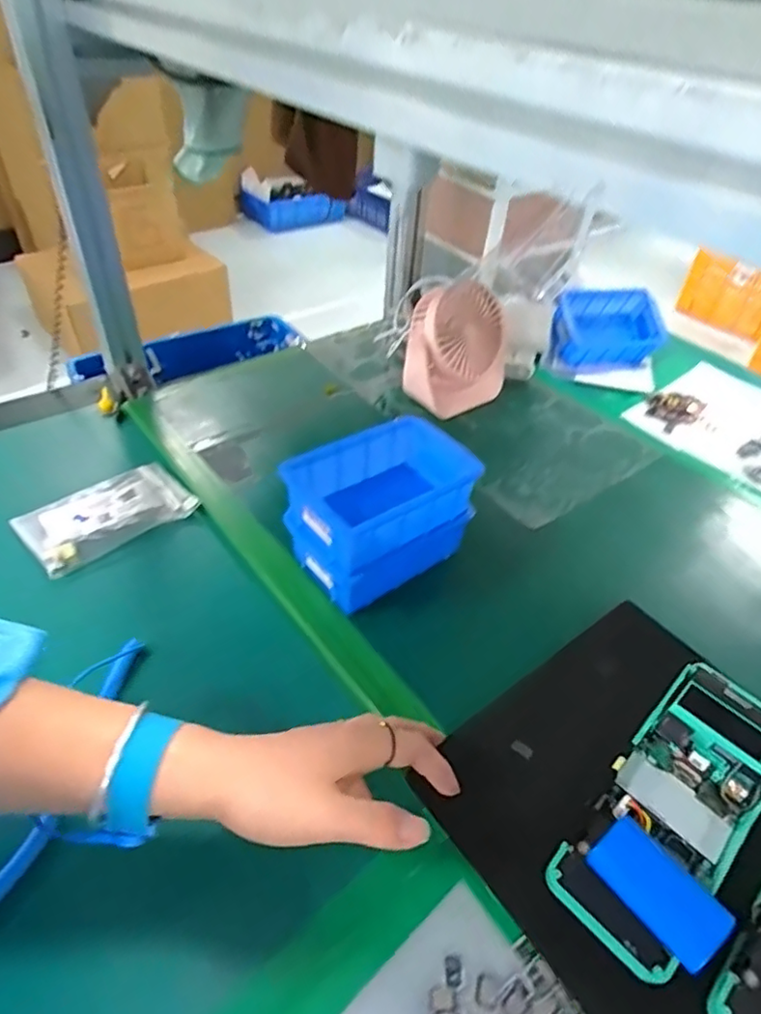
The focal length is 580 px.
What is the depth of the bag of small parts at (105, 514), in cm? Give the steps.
Edges: (30, 551), (183, 486)
Actual span ≈ 16.0 cm
Apparent span = √((183 − 30)² + (551 − 486)²) = 166 px
Depth = focal length × actual span / apparent span = 580 × 16.0 / 166 = 55.9 cm
